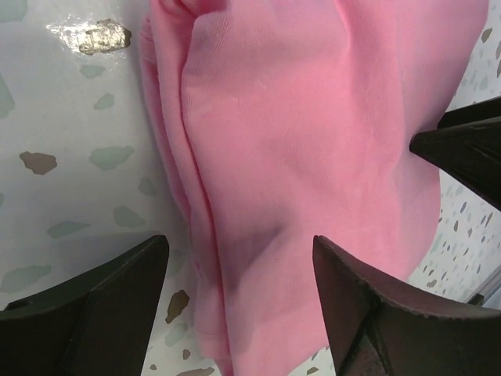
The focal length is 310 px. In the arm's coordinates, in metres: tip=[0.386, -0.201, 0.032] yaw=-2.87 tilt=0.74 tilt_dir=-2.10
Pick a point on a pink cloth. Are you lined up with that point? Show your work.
Pink cloth: at (287, 105)
Where the gripper would land if it went straight down: (238, 240)
Offset right in the picture ~ 0.031 m
Offset up in the picture ~ 0.062 m
Picture right, in the arm's axes = (cos(yaw), sin(yaw)) = (cos(-2.87), sin(-2.87)) = (-0.963, -0.268)
Picture up, in the arm's axes = (-sin(yaw), cos(yaw)) = (0.268, -0.963)
Move = offset right * picture right + offset up * picture up = 0.031 * (-0.963, -0.268) + 0.062 * (0.268, -0.963) = (-0.013, -0.068) m
New position = tip + move = (0.386, -0.201) + (-0.013, -0.068) = (0.373, -0.269) m
Distance to move = sqrt((-0.013)**2 + (-0.068)**2) = 0.069 m
Lined up (within 0.02 m)? 0.069 >= 0.02, so no
